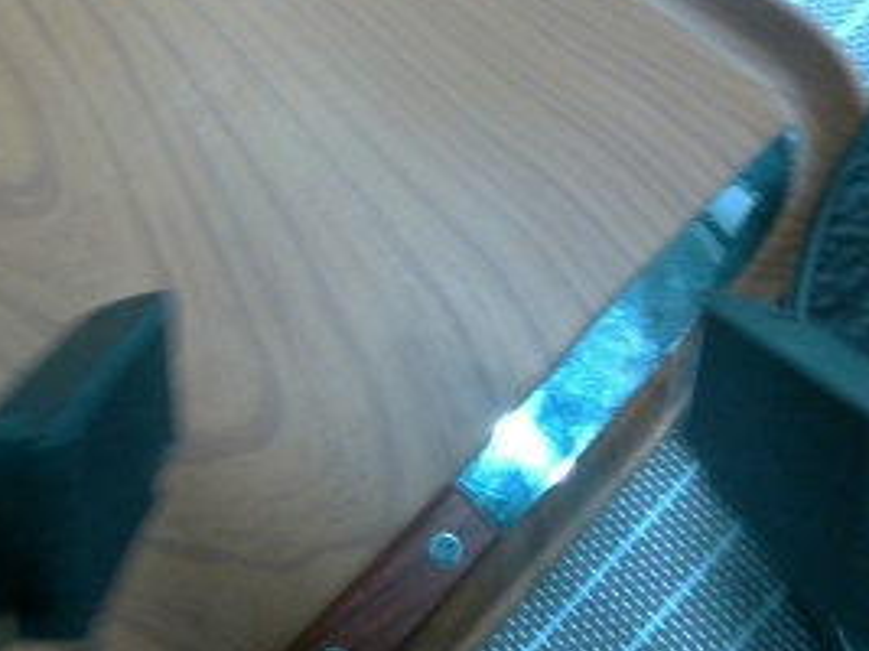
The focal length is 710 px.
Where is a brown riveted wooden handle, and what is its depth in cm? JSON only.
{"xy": [366, 626], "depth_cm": 13.0}
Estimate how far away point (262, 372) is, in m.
0.14
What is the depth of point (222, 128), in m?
0.16
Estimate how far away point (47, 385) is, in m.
0.07
